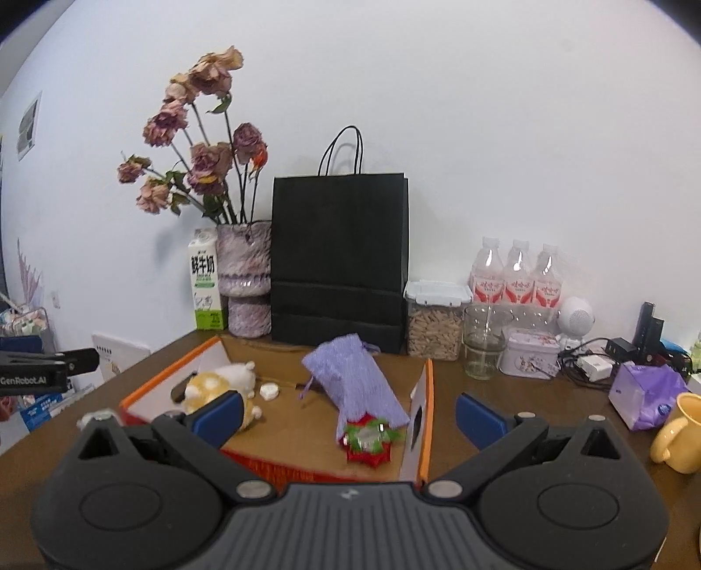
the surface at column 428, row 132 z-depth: 55.5 cm
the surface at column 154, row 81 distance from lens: 65.7 cm
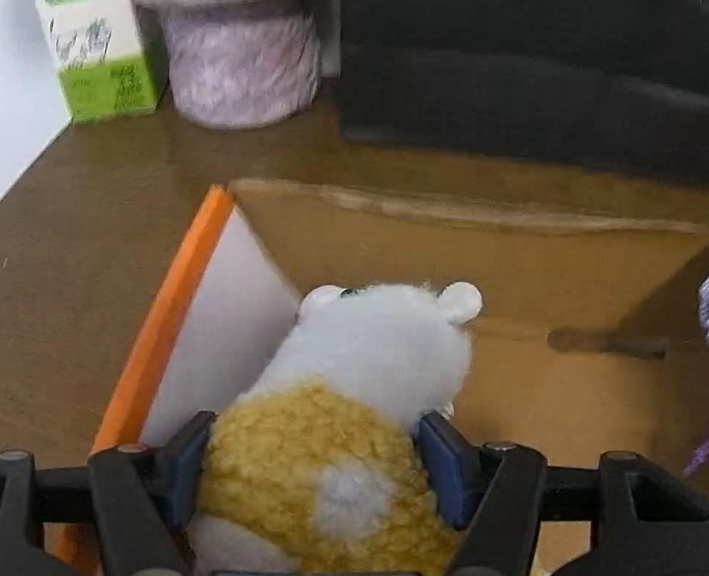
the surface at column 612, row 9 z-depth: 25.3 cm
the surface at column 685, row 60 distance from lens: 26.0 cm
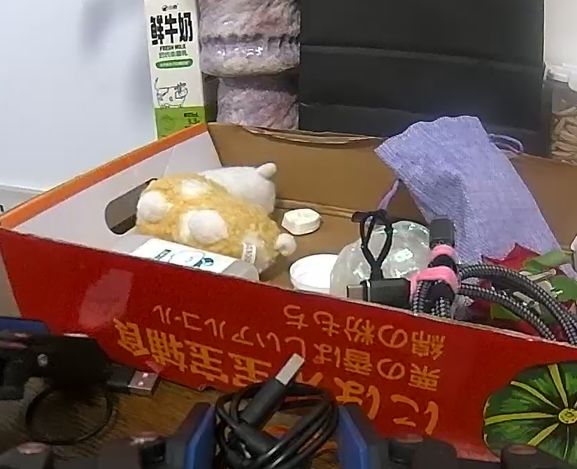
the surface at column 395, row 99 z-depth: 51.4 cm
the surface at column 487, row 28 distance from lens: 44.1 cm
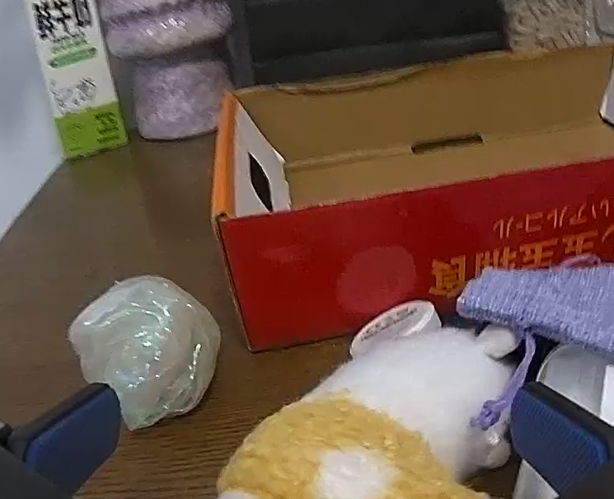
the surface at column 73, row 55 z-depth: 58.8 cm
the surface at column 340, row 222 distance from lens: 25.6 cm
